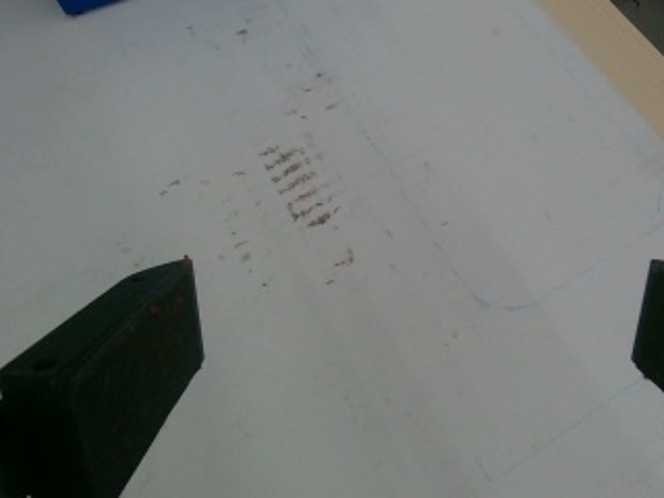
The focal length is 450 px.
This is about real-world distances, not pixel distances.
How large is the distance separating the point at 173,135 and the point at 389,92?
6.47 inches

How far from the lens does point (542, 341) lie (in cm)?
27.5

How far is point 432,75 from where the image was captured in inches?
13.92

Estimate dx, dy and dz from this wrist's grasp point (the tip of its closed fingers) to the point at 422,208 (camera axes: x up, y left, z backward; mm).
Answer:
(35, -44, -200)

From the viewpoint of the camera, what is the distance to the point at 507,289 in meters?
0.288

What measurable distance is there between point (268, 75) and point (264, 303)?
0.599 feet

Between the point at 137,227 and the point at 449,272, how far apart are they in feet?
0.685

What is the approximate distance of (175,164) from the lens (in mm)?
328

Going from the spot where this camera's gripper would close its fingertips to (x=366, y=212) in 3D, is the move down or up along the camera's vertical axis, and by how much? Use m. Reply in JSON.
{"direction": "up", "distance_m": 0.031}

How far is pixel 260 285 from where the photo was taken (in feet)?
0.964

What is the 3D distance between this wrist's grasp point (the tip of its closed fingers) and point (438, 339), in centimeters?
18.1

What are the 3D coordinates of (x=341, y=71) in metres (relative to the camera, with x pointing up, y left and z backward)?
(0.140, -0.008, -0.357)

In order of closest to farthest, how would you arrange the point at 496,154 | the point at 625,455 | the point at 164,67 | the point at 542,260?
the point at 625,455 → the point at 542,260 → the point at 496,154 → the point at 164,67

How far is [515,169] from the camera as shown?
321 mm

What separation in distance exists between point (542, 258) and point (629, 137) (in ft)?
0.435

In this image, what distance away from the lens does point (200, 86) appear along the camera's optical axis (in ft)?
1.162

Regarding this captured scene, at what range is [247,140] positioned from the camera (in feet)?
1.098

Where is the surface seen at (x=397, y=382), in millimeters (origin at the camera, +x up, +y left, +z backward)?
(-81, -40, -269)

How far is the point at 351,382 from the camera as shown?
27.0cm

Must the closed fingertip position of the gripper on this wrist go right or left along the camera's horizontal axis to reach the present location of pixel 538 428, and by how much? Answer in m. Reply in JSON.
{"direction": "right", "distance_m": 0.103}

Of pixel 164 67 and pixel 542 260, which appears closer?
pixel 542 260

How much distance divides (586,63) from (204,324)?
0.360 meters

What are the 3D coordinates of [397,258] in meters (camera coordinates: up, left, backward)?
(-0.006, -0.044, -0.298)

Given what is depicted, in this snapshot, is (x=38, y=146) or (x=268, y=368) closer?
(x=268, y=368)

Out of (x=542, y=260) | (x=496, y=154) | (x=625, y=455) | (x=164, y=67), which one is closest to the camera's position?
(x=625, y=455)

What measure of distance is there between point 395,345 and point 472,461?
0.079 m

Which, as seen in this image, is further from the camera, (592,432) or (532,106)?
(532,106)
